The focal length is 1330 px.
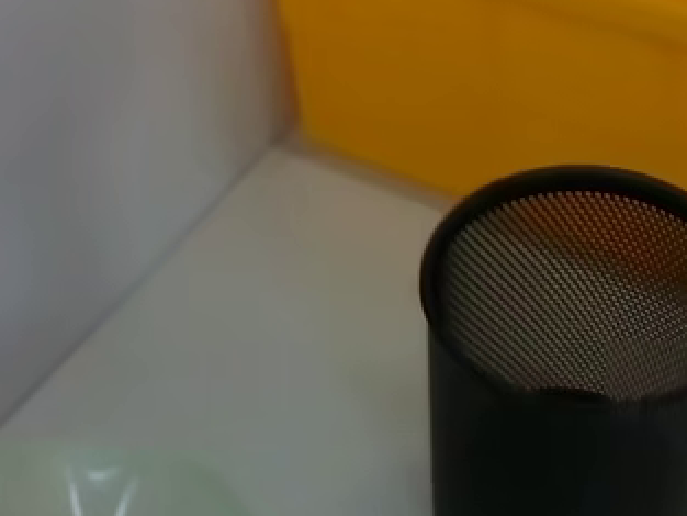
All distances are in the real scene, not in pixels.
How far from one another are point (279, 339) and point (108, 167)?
8.3 cm

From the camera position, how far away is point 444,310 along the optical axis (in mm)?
345

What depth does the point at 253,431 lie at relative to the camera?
436mm

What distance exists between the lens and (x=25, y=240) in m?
0.418

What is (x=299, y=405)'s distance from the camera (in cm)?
44.3

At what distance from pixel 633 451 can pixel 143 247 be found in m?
0.215

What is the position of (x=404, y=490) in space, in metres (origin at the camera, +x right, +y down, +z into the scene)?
(0.019, 0.073, 0.417)

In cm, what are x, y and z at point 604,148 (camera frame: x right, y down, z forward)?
(8.4, -3.5, 43.7)

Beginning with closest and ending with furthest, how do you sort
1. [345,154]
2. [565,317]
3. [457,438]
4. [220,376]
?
[457,438], [565,317], [220,376], [345,154]

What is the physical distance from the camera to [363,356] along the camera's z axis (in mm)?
455

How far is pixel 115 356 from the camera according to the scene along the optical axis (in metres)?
0.462

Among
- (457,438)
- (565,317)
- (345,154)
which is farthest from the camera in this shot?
(345,154)

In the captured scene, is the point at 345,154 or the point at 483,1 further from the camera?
the point at 345,154

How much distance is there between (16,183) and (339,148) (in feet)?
0.499

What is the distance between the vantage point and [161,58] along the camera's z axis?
0.447 m

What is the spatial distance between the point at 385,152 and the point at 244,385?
0.110 m

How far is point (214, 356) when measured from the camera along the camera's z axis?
0.459m

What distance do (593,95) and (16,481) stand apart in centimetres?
21.0

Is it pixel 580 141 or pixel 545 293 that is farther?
pixel 580 141

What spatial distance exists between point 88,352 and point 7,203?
7.8 centimetres

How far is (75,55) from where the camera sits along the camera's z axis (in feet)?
1.340

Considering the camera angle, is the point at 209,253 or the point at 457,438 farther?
the point at 209,253

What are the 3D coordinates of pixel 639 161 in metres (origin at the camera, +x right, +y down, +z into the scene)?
(0.095, -0.031, 0.433)
